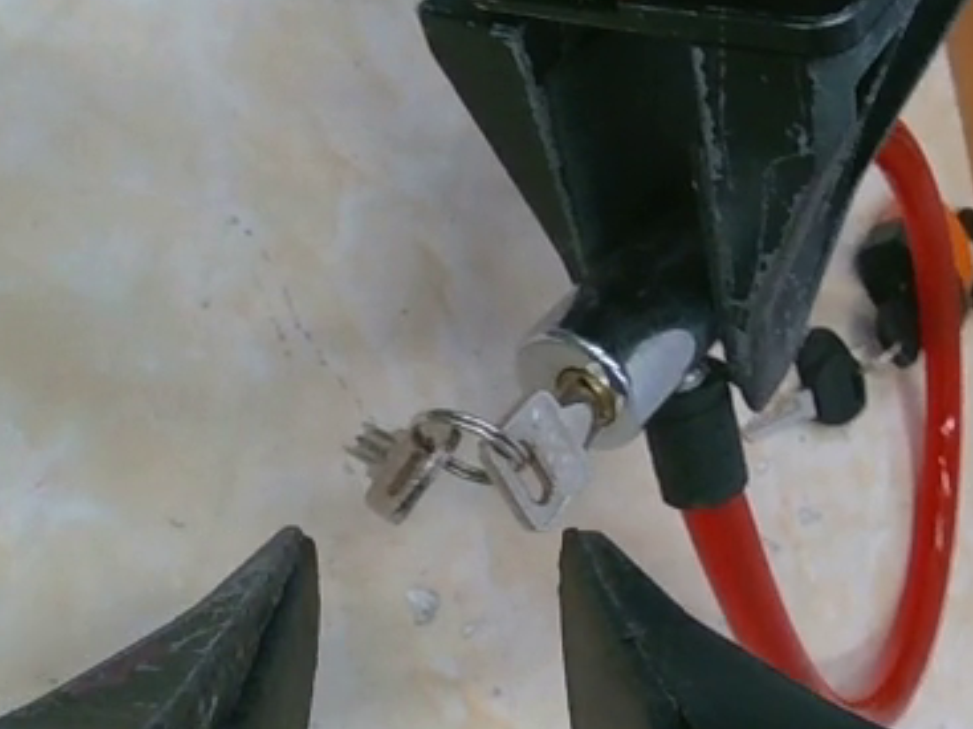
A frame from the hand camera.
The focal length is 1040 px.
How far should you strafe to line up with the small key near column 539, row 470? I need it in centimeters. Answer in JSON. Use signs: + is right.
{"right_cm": 1.4}

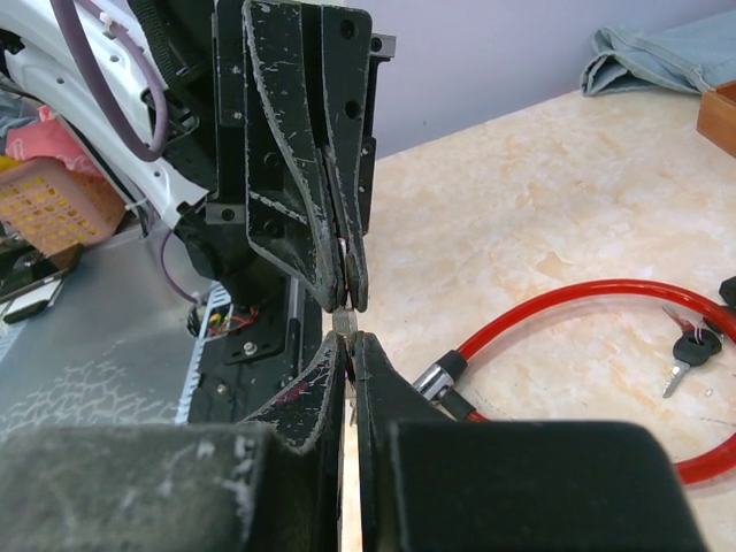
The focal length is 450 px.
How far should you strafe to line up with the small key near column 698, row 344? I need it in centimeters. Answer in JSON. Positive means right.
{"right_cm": 24.7}

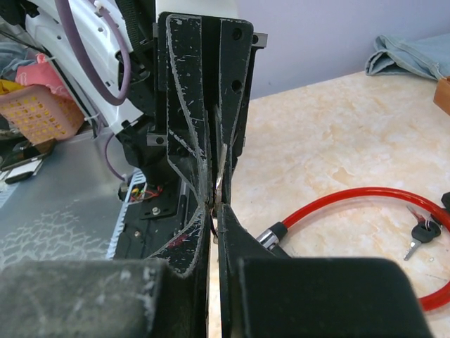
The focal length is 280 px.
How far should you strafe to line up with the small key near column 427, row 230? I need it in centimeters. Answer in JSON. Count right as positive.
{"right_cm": 25.2}

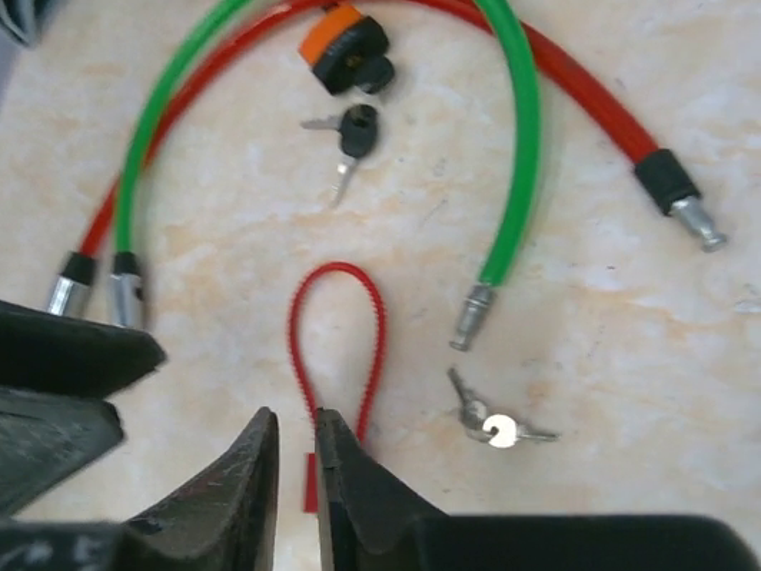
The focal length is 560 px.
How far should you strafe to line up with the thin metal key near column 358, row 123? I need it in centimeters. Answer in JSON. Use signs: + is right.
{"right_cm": 3.0}

